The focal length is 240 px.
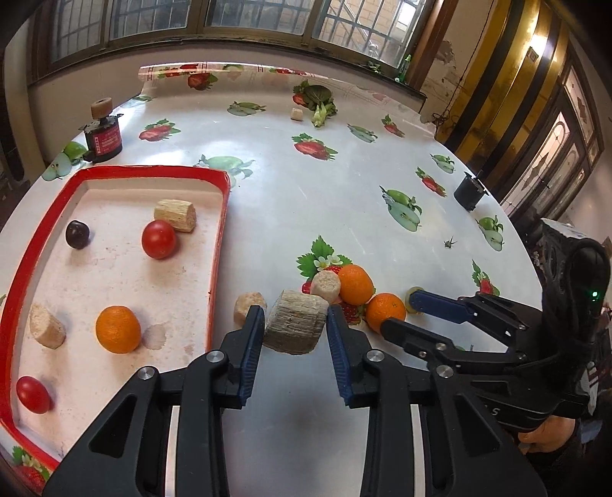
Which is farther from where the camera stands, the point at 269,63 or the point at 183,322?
the point at 269,63

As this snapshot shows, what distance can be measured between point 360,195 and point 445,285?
0.167 meters

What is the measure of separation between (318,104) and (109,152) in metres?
0.446

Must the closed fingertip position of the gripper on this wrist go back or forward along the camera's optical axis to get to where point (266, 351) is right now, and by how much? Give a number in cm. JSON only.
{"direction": "forward", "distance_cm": 3.2}

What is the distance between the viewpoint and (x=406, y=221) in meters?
0.305

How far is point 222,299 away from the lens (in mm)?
179

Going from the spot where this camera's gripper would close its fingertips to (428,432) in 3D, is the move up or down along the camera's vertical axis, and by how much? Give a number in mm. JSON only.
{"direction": "down", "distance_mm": 25}

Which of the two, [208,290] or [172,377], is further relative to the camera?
[208,290]

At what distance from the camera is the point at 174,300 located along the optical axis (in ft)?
0.544

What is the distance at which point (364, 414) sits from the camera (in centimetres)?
14.5

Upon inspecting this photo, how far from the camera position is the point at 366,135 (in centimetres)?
47.7

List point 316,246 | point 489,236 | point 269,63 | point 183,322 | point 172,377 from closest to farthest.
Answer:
1. point 172,377
2. point 183,322
3. point 316,246
4. point 489,236
5. point 269,63

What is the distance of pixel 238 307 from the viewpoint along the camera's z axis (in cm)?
16.1

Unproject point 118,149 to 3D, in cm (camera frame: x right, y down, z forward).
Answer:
(-26.4, -15.3, 25.8)

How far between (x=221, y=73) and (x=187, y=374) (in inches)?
23.88

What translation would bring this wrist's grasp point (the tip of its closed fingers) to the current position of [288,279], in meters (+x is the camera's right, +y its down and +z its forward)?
(-0.004, -0.010, 0.075)

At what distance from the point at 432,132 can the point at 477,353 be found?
79.3 centimetres

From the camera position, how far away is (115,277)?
0.160 metres

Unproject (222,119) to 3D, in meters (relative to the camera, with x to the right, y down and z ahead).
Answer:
(-0.133, -0.243, 0.372)

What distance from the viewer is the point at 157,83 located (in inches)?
15.32

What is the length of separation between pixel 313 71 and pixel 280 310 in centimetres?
132.9

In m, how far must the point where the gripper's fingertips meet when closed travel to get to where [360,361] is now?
0.060

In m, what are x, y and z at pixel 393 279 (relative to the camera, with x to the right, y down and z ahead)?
(0.107, 0.030, 0.235)

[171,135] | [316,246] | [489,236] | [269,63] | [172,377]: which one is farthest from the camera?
[269,63]

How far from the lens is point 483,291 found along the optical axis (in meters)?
0.263

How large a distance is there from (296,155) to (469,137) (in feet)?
4.506
